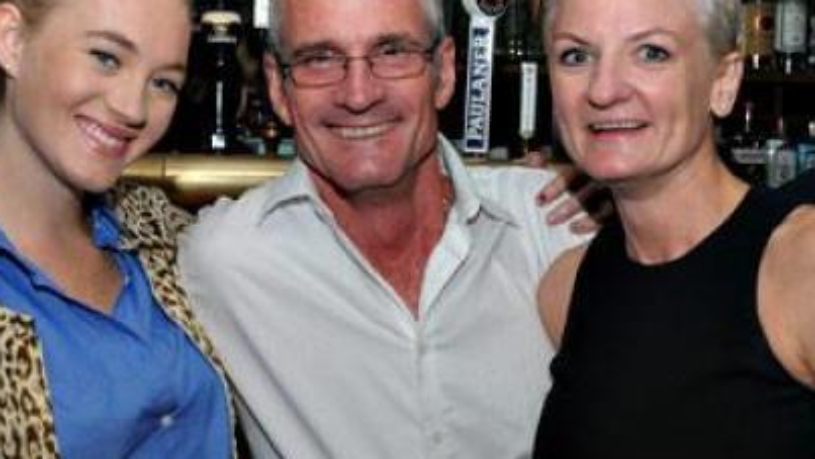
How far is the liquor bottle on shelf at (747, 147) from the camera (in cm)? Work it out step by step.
Edges: (743, 102), (766, 182)
Real span ≈ 19.9 cm
Apparent span = sqrt((766 - 743)^2 + (182 - 102)^2) = 83 px
Focal length ≈ 1430 px
Distance = focal length * real span / apparent span = 1430 * 19.9 / 83 = 342.9 cm
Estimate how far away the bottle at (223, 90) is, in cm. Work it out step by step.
Edges: (220, 9), (220, 152)
Real span ≈ 32.3 cm
Apparent span = 152 - 9 = 143 px
Distance = focal length * real span / apparent span = 1430 * 32.3 / 143 = 323.0 cm
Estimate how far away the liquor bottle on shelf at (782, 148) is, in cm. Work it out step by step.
Edges: (779, 116), (782, 184)
Real span ≈ 16.1 cm
Apparent span = sqrt((782 - 779)^2 + (184 - 116)^2) = 68 px
Distance = focal length * real span / apparent span = 1430 * 16.1 / 68 = 338.6 cm
